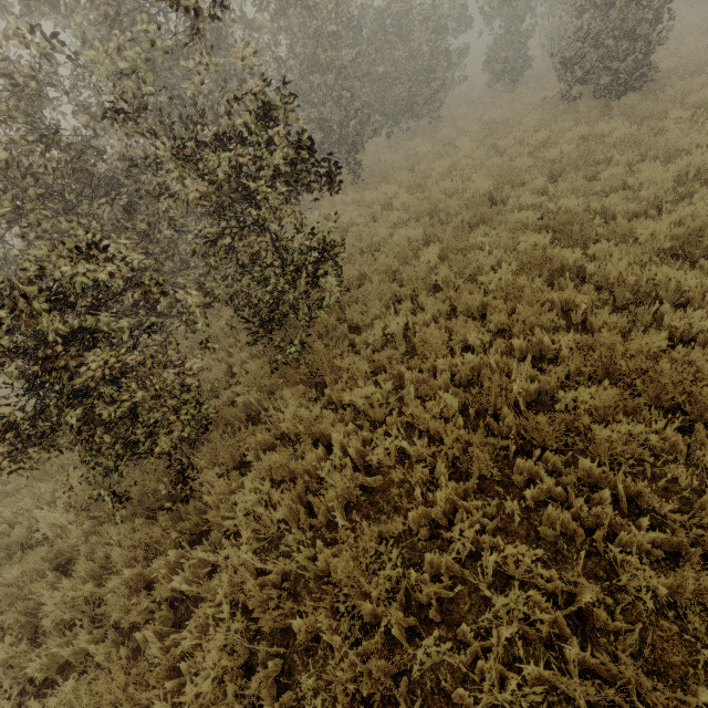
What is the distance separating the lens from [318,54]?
33.8 ft

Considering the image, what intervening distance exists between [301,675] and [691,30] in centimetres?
2342

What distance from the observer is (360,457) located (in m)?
4.32

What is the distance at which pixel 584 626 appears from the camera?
106 inches

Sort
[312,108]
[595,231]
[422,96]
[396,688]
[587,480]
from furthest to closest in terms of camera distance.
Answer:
[422,96]
[312,108]
[595,231]
[587,480]
[396,688]

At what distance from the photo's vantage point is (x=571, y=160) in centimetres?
800

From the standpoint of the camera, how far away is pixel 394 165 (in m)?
13.3

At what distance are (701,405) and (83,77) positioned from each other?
7.79 m

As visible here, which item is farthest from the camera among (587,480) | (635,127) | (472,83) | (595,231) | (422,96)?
(472,83)

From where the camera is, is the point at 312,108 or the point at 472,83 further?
the point at 472,83

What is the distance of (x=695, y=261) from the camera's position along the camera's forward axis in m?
5.23

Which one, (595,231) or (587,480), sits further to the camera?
(595,231)

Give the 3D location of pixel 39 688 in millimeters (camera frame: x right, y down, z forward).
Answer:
(-3190, 3392, 3588)

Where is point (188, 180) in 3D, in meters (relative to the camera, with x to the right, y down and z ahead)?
(-1.70, -1.78, 3.63)

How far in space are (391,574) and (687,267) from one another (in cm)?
535

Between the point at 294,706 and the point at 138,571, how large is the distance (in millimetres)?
2154

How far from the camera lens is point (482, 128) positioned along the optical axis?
40.3ft

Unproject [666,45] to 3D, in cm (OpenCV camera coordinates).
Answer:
(1175, -1158, 1330)

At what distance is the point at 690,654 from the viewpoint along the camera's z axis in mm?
2441

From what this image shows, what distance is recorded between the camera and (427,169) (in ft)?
37.0

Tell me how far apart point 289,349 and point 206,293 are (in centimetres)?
158

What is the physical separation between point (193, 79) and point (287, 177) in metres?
1.20

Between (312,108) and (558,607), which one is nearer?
(558,607)
